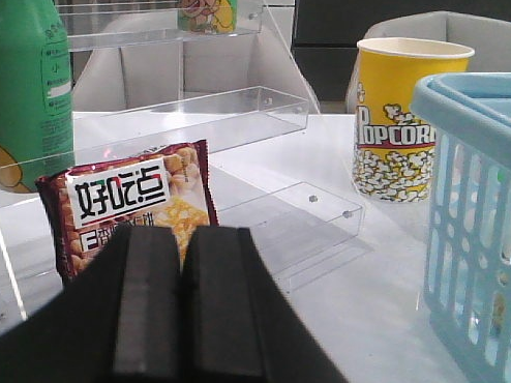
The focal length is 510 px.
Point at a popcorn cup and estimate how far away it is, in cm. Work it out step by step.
Position in the image: (400, 119)
Opposite edges: (397, 201), (417, 38)
Apparent span = √((417 - 397)² + (201 - 38)²) = 164 px
Physical span ≈ 19.4 cm
Distance = focal length × physical span / apparent span = 510 × 19.4 / 164 = 60.3 cm
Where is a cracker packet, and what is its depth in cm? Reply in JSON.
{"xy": [133, 208], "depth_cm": 37.0}
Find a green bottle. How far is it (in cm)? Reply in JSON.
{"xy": [23, 66], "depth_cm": 34.7}
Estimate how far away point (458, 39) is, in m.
1.097
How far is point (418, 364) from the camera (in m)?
0.360
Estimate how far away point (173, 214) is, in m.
0.391
